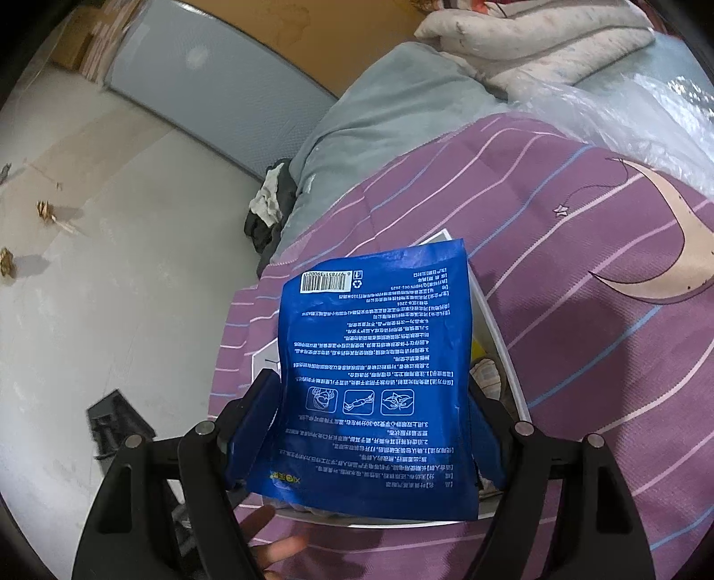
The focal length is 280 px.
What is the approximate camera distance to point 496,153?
7.92 inches

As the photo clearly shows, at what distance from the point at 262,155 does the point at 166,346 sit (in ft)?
2.412

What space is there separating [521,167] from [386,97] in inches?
17.85

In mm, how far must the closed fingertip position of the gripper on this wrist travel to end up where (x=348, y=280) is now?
47

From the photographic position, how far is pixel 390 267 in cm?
13.2

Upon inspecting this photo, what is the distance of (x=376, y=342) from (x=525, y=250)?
0.123m

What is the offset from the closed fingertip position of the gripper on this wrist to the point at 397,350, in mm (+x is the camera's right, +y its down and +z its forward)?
(13, -16, -18)

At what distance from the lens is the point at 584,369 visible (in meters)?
0.114

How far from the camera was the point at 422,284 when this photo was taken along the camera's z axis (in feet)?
0.400

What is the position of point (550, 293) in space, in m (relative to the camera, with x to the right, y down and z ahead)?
(0.113, -0.004, 0.138)

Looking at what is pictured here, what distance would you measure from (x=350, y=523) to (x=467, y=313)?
0.562ft

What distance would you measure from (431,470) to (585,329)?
0.380 ft

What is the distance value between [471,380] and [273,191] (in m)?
0.807

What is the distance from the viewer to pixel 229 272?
2.214 ft

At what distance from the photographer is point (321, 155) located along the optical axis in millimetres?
541

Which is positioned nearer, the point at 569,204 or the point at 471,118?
the point at 569,204

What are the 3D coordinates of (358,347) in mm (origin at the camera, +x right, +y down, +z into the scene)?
(-2, 20, 117)

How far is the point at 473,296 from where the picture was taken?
16.0 cm

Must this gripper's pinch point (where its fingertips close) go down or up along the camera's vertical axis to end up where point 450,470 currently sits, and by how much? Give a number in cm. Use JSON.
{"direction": "down", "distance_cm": 2.5}

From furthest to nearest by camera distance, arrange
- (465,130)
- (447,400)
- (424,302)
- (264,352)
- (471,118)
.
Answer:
(471,118)
(264,352)
(465,130)
(424,302)
(447,400)

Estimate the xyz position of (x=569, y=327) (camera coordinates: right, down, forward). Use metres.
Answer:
(0.119, 0.016, 0.125)

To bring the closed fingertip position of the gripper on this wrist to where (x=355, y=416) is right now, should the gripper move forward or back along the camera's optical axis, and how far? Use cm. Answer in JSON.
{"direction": "back", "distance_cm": 2.8}

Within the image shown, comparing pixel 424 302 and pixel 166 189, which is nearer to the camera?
pixel 424 302

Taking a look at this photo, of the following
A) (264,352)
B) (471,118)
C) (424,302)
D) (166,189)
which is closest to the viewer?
(424,302)

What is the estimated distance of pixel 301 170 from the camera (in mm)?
681

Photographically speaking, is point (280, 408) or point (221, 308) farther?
point (221, 308)

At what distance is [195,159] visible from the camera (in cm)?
72.6
